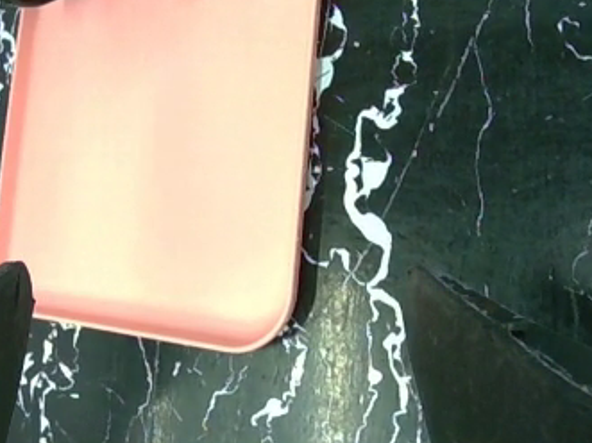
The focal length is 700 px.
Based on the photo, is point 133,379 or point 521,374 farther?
point 133,379

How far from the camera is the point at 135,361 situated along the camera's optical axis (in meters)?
0.402

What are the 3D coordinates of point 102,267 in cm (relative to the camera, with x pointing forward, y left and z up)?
(41.6, 11.7, -2.8)

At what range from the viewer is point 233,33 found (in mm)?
391

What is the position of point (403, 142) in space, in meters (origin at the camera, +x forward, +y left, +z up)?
(0.346, -0.051, 0.039)

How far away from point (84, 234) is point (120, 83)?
0.318 feet

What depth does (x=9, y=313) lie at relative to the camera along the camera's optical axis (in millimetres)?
130

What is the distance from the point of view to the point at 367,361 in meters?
0.344

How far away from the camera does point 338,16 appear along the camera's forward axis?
1.201 feet

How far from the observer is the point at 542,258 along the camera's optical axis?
31.5 cm

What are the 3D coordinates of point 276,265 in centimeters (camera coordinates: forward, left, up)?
(36.6, 1.1, -2.2)

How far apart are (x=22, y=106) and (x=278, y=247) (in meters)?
0.215

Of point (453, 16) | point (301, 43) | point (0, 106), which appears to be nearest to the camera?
point (453, 16)

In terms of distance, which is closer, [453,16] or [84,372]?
[453,16]

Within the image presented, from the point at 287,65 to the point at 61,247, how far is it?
18.4 centimetres

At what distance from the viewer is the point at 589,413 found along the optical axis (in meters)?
0.078

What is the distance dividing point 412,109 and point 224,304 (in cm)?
14.1

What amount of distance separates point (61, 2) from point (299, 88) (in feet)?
0.637

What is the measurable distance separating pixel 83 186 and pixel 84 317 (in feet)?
0.265

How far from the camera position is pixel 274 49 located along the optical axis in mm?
378

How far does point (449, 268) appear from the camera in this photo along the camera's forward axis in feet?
1.086

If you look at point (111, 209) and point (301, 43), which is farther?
point (111, 209)

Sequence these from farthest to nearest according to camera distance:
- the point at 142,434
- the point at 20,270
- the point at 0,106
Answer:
the point at 0,106
the point at 142,434
the point at 20,270
